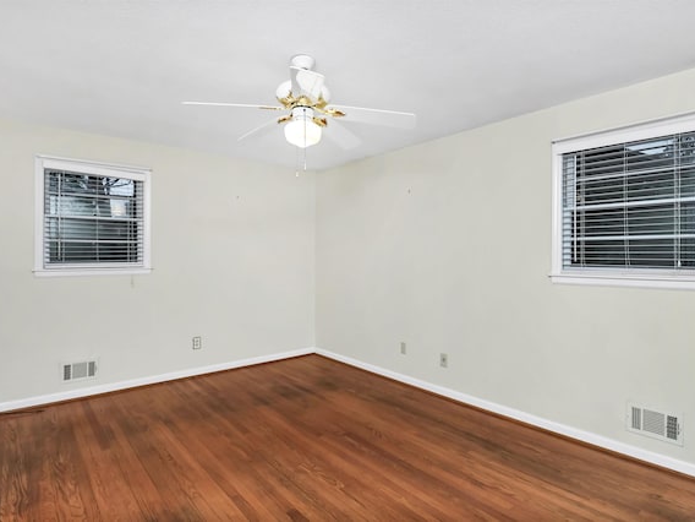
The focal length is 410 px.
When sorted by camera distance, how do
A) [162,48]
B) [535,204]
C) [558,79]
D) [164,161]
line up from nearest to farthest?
[162,48]
[558,79]
[535,204]
[164,161]

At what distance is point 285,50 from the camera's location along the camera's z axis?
2.25m

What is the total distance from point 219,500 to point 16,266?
9.09ft

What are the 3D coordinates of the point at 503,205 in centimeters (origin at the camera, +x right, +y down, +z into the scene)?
(131, -47, 346)

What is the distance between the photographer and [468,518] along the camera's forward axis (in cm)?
211

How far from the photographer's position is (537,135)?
3.23m

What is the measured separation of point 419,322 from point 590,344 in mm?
1585

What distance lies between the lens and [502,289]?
3481 millimetres

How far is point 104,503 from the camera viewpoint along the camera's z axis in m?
2.22

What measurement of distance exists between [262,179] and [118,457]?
3284mm

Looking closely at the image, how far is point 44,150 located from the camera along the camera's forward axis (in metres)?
3.60

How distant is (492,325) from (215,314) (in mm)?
2965

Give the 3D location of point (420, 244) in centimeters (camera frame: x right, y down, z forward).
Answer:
(73, -17, 415)

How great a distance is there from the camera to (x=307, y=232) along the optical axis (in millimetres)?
5473

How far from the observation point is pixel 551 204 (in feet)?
10.4

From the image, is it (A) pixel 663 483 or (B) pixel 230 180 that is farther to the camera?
(B) pixel 230 180

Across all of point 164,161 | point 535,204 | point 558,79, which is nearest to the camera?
point 558,79

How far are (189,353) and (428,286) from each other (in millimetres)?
2683

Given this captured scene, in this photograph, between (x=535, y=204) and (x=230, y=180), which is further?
(x=230, y=180)

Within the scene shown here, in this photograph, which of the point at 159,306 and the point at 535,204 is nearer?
the point at 535,204

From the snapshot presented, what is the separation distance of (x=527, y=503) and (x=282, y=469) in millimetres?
1432

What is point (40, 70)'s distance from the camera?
8.21ft

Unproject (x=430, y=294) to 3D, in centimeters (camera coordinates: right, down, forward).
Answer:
(82, 33, 407)
